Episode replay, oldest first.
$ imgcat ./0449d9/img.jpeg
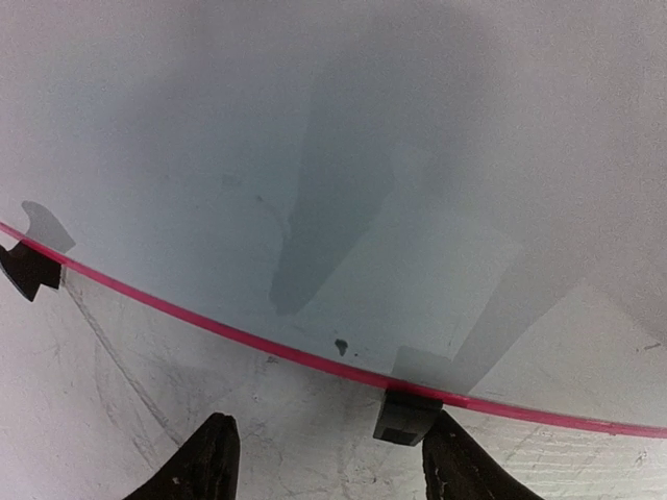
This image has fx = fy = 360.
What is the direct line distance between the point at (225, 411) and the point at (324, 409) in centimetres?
3.8
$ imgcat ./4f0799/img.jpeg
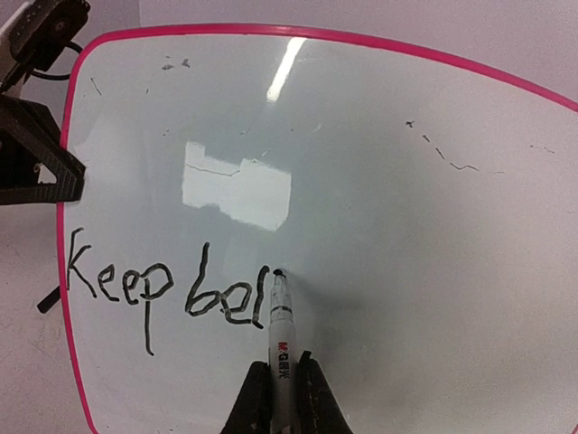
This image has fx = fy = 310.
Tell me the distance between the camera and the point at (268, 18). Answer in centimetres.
50.5
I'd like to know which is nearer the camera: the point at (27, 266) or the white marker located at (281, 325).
white marker located at (281, 325)
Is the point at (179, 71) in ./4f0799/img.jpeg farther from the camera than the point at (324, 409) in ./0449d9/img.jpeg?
yes
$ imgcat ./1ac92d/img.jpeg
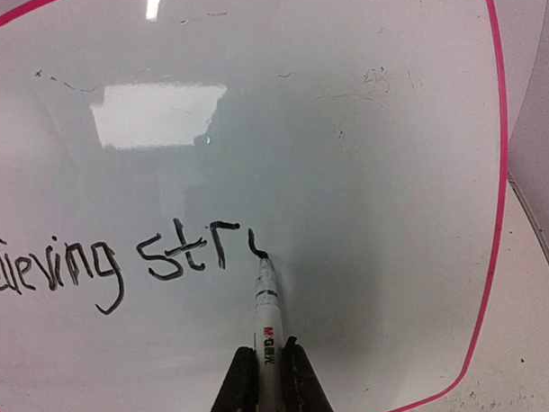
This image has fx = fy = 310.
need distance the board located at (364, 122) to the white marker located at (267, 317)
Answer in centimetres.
9.5
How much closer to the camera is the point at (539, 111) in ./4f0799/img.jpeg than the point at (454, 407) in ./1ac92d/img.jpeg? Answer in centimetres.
7.9
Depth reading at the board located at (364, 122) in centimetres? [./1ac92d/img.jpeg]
13.6
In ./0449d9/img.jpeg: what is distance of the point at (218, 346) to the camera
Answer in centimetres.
12.5
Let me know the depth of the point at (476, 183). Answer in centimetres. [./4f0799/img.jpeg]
13.3
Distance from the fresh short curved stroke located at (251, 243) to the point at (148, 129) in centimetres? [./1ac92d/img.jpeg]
7.1
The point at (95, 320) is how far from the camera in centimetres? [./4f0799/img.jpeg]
16.1
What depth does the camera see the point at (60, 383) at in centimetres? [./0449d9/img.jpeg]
14.0
